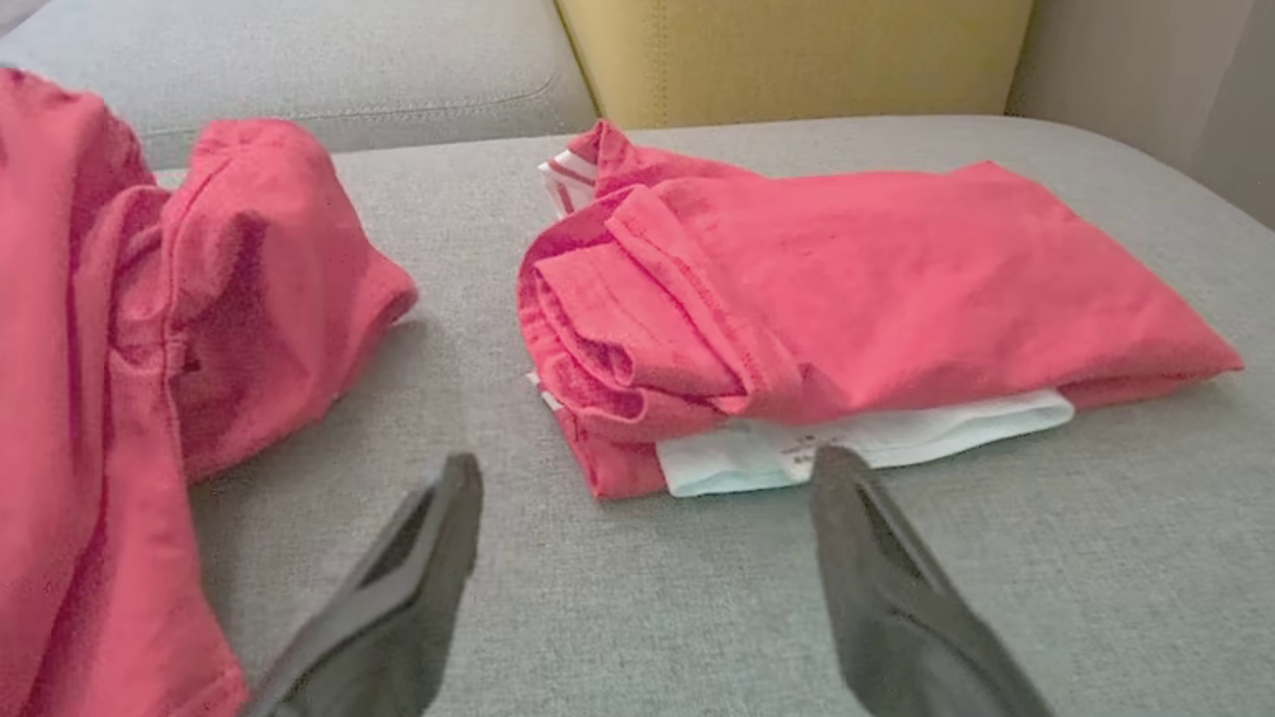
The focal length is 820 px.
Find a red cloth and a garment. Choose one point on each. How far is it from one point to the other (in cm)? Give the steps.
Red cloth: pixel (732, 293), depth ≈ 24.7 cm
Garment: pixel (85, 331), depth ≈ 20.3 cm
Offset in the image plane ≈ 16.9 cm
Depth offset = 24.7 - 20.3 = 4.4 cm
Total distance = √(offset in the image plane² + depth offset²) = √(16.9² + 4.4²) = 17.5 cm
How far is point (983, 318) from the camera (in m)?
0.251
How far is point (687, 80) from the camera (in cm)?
59.0
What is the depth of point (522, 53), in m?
0.687
